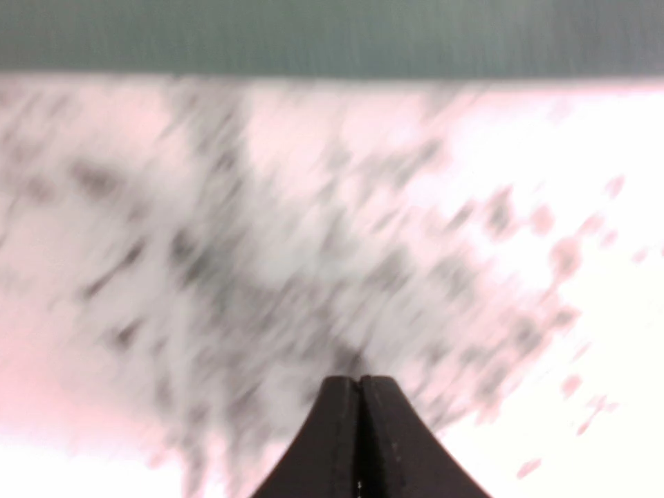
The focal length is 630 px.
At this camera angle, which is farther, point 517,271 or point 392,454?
point 517,271

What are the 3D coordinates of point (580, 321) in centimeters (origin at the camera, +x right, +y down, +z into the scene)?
(4.5, 1.3, 11.2)

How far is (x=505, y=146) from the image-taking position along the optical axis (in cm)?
10.5

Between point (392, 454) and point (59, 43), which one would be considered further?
point (59, 43)

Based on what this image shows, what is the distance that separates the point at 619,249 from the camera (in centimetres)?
10.8

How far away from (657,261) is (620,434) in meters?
0.034

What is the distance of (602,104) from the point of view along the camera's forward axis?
10.2cm

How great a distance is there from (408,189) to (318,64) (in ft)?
0.084

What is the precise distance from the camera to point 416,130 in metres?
0.105

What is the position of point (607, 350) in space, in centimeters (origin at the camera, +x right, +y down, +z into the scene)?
(5.0, 1.8, 11.4)

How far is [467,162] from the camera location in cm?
10.6

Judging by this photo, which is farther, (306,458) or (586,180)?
(586,180)

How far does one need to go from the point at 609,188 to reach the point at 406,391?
0.051 meters

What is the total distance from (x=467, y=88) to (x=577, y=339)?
0.049 metres

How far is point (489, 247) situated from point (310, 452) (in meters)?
0.048

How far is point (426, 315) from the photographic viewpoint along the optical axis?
0.372 ft

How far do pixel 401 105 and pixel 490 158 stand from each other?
0.057 ft

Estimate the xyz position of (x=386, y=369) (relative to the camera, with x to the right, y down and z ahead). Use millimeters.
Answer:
(10, 22, 116)

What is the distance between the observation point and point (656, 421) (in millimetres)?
117

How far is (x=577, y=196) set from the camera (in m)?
0.106

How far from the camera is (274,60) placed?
0.104 metres
